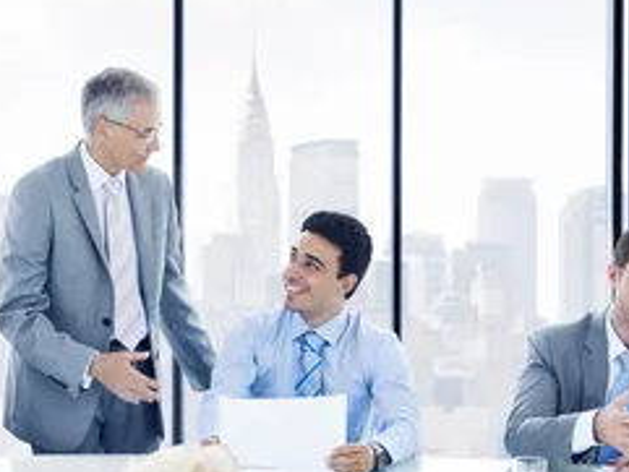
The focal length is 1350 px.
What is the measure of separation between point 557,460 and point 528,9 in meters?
3.41

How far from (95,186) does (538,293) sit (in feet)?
6.46

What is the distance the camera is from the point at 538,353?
3799mm

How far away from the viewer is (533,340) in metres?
3.81

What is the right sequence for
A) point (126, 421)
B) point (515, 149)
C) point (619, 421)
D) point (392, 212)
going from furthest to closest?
point (515, 149) > point (392, 212) > point (126, 421) > point (619, 421)

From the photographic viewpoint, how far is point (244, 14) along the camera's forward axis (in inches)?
226

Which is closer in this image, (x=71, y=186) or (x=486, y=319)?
(x=71, y=186)

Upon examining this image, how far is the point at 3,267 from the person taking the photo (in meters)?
4.04

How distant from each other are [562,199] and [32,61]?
7.79 ft

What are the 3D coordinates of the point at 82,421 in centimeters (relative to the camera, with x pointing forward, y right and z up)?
(403, -70, -56)

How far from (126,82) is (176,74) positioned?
45.8 inches

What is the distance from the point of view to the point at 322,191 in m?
5.48

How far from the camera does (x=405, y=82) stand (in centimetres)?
507

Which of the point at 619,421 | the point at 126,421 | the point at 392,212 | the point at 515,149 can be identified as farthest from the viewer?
the point at 515,149

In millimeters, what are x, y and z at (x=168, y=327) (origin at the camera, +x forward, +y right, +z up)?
(4375, -477, -298)

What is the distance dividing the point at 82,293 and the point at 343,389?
876 mm

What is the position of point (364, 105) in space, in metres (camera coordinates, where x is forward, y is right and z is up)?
(5.70, 0.21, 0.55)

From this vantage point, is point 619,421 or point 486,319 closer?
point 619,421

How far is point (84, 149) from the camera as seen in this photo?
4.13m

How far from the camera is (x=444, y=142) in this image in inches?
223

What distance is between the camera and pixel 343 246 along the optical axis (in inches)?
152

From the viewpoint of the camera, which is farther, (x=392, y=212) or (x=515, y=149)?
(x=515, y=149)

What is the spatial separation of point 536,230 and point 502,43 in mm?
912
